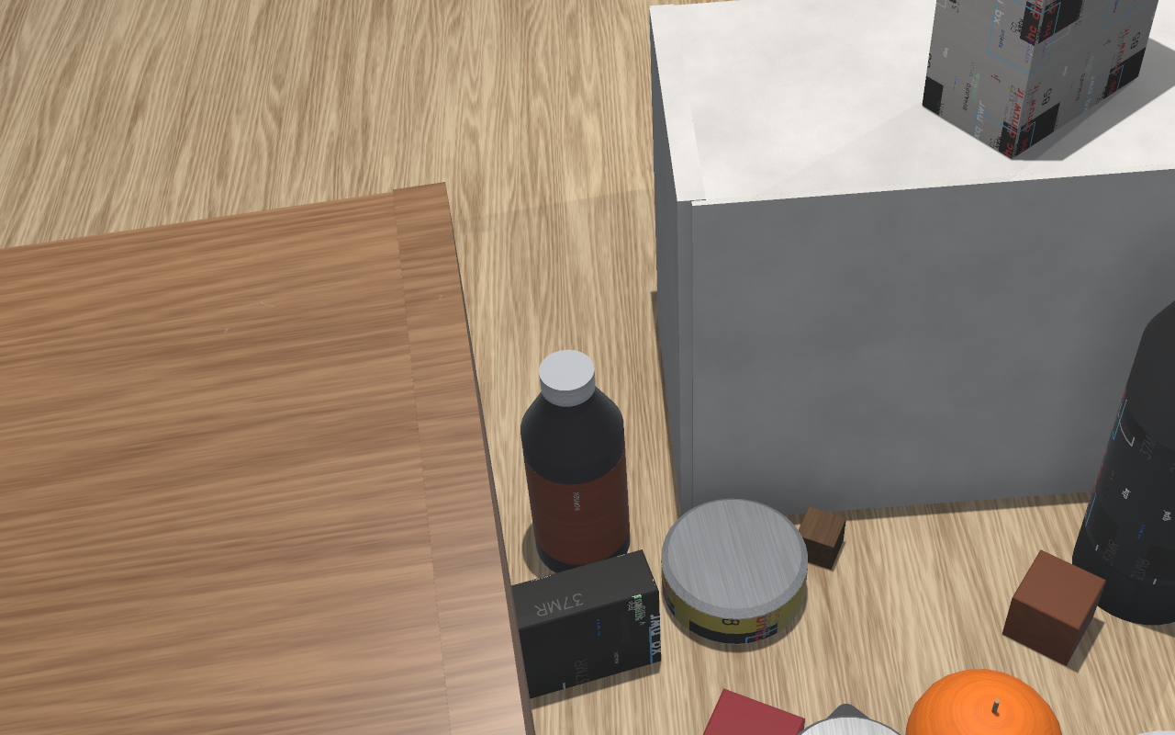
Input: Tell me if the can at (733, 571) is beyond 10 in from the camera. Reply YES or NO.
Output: YES
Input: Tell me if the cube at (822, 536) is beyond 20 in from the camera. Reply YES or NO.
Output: YES
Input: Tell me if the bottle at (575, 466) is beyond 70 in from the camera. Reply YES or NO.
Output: NO
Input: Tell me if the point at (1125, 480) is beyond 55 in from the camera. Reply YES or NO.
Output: NO
